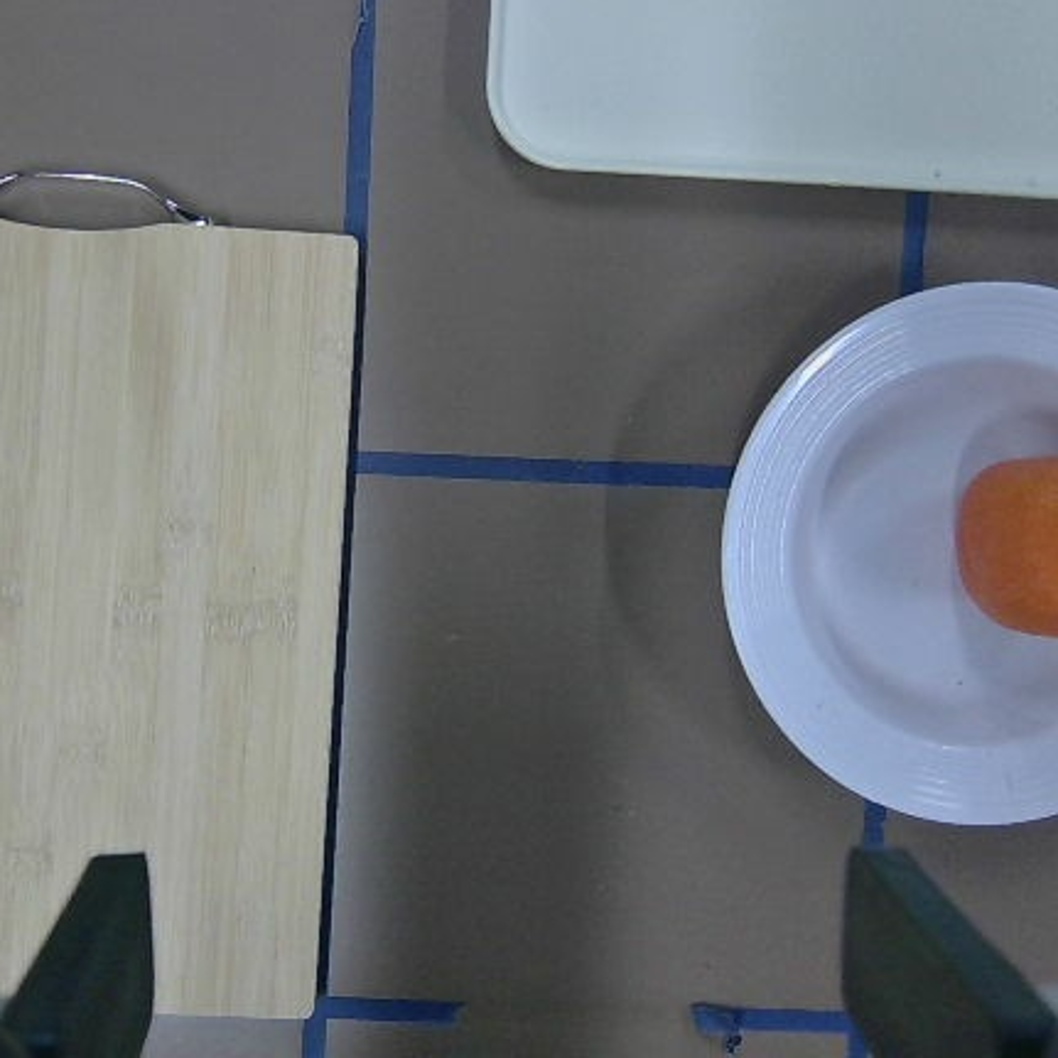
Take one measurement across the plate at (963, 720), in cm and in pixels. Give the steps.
True span: about 21.8 cm
Edges: (949, 288), (949, 821)
Span in pixels = 821 - 288 = 533 px
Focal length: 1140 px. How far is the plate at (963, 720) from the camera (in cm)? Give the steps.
Depth = focal length * true span / span in pixels = 1140 * 21.8 / 533 = 46.6 cm
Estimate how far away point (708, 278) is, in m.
0.488
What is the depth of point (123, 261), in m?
0.465
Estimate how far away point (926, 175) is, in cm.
48.6
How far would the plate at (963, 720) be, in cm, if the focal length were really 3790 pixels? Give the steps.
Depth = focal length * true span / span in pixels = 3790 * 21.8 / 533 = 155.0 cm
